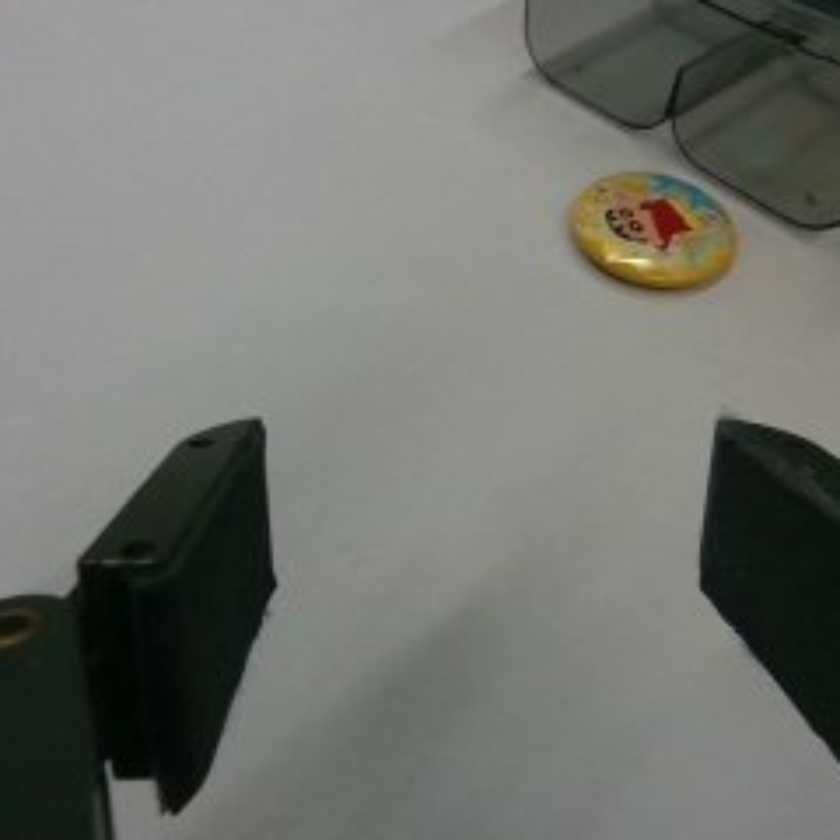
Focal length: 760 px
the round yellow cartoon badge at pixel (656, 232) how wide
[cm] 4.2 centimetres
